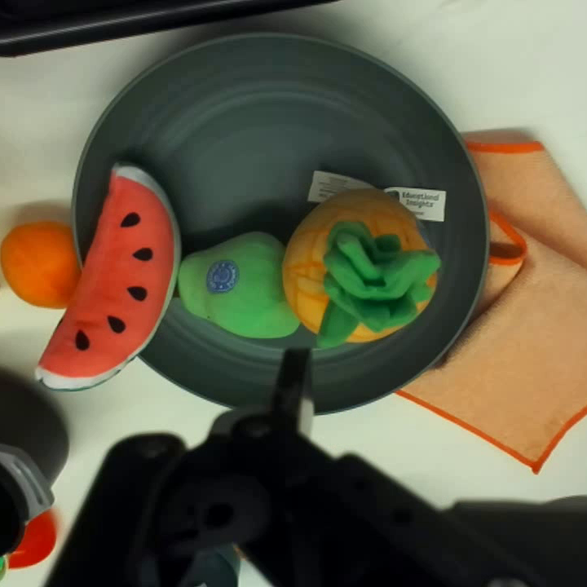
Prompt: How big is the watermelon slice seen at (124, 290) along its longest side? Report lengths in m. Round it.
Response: That's around 0.12 meters.

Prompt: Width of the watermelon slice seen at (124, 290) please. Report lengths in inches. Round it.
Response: Around 2 inches across.

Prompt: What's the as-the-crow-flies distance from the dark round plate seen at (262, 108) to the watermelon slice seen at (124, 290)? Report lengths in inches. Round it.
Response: ~5 inches

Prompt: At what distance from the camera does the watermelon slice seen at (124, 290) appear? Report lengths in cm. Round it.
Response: Around 34 centimeters.

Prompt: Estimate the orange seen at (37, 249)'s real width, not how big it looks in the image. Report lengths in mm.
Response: About 44 millimeters across.

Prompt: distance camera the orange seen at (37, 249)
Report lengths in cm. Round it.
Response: I'd say 36 centimeters.

